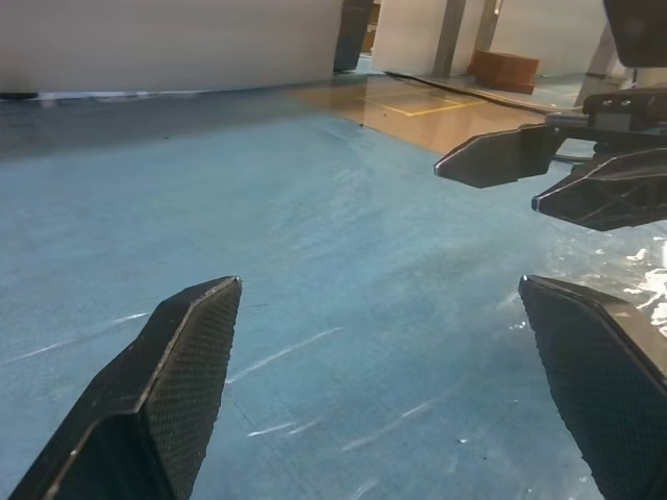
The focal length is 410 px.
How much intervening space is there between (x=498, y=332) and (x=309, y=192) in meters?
0.192

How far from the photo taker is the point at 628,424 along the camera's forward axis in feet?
0.218

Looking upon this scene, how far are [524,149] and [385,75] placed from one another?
0.713 meters

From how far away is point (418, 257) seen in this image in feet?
0.886

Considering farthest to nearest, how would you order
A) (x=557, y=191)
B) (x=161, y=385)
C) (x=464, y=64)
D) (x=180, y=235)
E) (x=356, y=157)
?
1. (x=464, y=64)
2. (x=356, y=157)
3. (x=180, y=235)
4. (x=557, y=191)
5. (x=161, y=385)

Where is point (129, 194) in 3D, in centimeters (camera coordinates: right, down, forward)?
(-16.0, -4.6, 31.9)

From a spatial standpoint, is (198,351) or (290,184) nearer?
(198,351)

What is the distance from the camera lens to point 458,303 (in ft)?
0.763

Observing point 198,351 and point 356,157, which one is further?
point 356,157

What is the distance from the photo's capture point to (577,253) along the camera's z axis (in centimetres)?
29.3

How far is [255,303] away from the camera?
221mm

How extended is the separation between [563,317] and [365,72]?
876mm

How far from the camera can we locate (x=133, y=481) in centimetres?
6.2

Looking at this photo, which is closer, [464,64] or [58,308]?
[58,308]

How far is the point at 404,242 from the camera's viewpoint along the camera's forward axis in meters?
0.286

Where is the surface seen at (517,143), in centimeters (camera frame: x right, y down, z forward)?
(9.4, -5.7, 21.4)

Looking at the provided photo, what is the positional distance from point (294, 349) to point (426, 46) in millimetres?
906

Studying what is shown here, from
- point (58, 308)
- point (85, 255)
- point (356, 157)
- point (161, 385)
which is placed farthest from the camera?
point (356, 157)

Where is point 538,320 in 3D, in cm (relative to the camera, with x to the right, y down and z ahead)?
(4.5, 1.5, 9.3)

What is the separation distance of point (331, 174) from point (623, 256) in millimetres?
239

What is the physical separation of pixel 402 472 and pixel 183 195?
259mm

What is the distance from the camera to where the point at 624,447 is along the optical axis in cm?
6.7

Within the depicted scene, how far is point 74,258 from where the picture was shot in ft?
0.803
